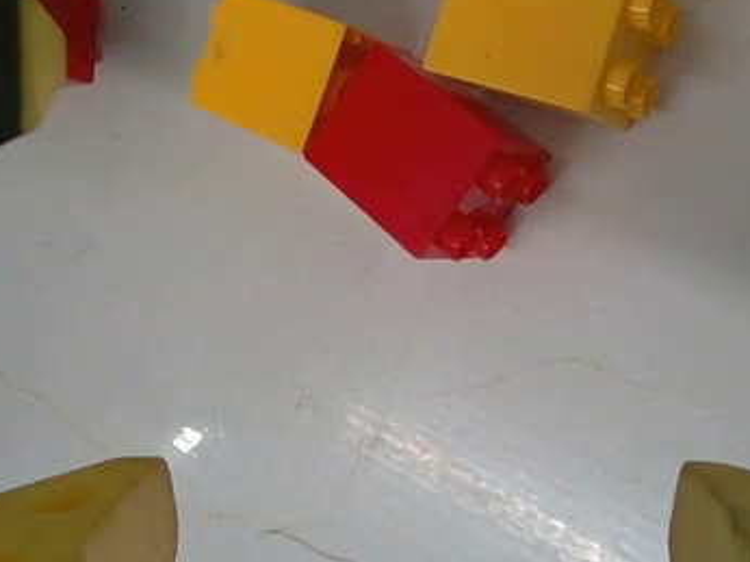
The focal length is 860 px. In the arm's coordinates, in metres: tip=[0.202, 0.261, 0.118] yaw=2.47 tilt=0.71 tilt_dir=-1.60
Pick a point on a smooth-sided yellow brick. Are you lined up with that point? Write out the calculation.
Smooth-sided yellow brick: pixel (549, 22)
Where the gripper would land, going straight down: (643, 387)
Error right in the picture ≈ -0.011 m
Error up in the picture ≈ 0.075 m
Picture right, in the arm's axes = (cos(yaw), sin(yaw)) = (cos(2.47), sin(2.47)) = (-0.783, 0.622)
Picture up, in the arm's axes = (-sin(yaw), cos(yaw)) = (-0.622, -0.783)
Move = error right × picture right + error up × picture up = -0.011 × (-0.783, 0.622) + 0.075 × (-0.622, -0.783) = (-0.038, -0.066) m
New position = tip + move = (0.202, 0.261) + (-0.038, -0.066) = (0.164, 0.195) m
Length of the move = √((-0.038)² + (-0.066)²) = 0.076 m
Lined up (within 0.02 m)? 0.076 ≥ 0.02, so no
